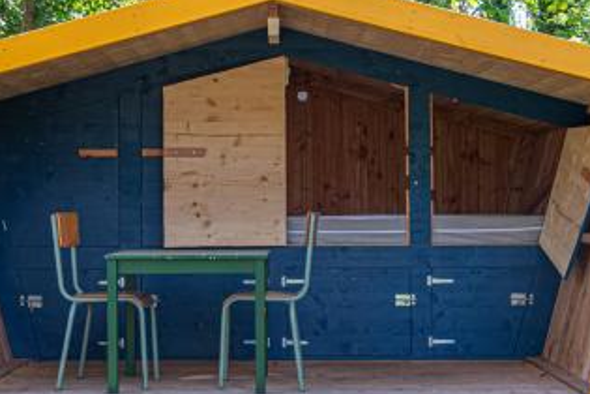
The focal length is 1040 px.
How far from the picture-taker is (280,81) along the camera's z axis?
6.03 m

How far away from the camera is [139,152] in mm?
6026

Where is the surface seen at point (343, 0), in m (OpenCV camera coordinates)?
(0.23, -0.91, 4.84)

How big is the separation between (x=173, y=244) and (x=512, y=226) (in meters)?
1.96

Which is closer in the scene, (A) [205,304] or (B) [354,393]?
(B) [354,393]

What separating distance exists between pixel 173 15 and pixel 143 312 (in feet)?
5.09

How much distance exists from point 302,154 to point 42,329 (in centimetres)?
356

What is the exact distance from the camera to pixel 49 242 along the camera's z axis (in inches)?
237

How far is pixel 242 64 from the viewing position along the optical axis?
6.02 metres

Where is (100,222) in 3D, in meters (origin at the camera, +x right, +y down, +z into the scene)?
(-1.14, 0.15, 6.04)

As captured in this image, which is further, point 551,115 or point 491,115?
point 491,115

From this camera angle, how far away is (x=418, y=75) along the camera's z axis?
19.5 feet

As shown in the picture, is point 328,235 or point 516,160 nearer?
point 328,235

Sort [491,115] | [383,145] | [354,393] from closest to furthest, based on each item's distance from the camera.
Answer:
[354,393], [491,115], [383,145]

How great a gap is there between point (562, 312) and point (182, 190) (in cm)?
225

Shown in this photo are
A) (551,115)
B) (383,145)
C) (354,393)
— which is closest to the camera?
(354,393)

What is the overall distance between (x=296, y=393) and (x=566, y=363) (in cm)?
152

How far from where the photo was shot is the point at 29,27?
38.5 feet

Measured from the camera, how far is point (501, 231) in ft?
19.8

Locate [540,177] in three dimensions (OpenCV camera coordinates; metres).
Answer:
(1.51, -0.12, 6.49)

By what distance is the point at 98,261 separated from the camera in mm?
6055

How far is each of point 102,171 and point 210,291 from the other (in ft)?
3.13

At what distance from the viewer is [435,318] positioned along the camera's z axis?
19.9ft
